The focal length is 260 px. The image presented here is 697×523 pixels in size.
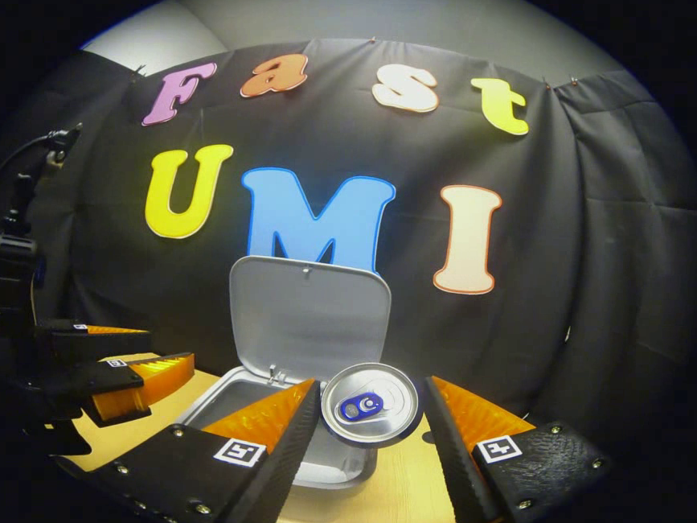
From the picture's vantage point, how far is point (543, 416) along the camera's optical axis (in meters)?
0.482

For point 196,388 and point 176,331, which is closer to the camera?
point 196,388

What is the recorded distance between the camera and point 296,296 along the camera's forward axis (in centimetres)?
27.5

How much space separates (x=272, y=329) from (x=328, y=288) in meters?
0.093

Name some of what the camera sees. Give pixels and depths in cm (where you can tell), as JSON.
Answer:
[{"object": "wooden table", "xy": [411, 492]}, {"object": "bin", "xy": [218, 385], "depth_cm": 25.2}]

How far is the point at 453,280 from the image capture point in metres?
0.566

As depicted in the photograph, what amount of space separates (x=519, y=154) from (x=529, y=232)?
0.245 m

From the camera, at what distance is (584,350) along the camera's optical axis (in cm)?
44.0

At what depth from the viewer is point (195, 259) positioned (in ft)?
1.852

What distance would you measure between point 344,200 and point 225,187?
0.294 metres

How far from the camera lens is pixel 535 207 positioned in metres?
0.534

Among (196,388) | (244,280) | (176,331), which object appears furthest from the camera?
(176,331)

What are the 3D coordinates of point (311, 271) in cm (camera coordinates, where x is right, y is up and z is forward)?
(-3.9, -1.2, 26.8)

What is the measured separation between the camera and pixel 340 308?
0.278m

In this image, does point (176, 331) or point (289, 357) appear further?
point (176, 331)

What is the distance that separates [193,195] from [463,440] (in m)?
0.709

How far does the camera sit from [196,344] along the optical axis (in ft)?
1.936

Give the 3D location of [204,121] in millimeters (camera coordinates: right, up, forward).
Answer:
(-416, 446, 536)
